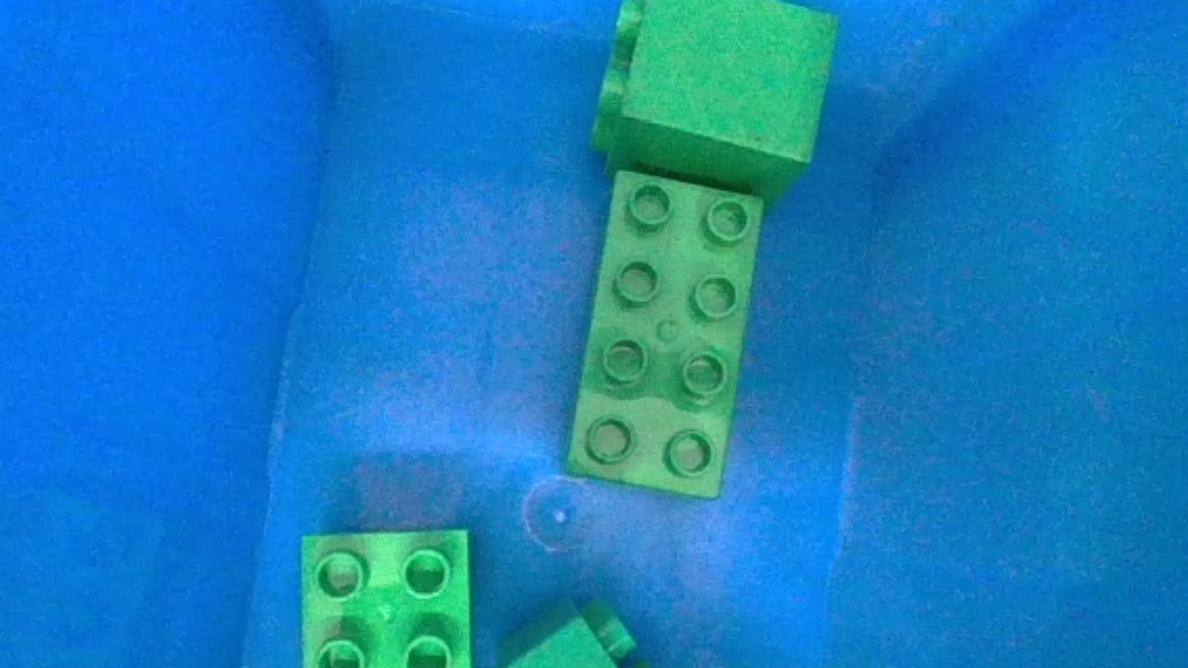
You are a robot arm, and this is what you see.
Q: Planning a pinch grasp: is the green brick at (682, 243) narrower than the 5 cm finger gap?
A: Yes
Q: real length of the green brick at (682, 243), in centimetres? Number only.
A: 6.1
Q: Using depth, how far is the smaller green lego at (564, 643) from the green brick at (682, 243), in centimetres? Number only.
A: 8.1
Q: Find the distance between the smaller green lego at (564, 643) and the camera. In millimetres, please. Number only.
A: 151
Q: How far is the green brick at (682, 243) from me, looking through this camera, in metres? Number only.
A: 0.164
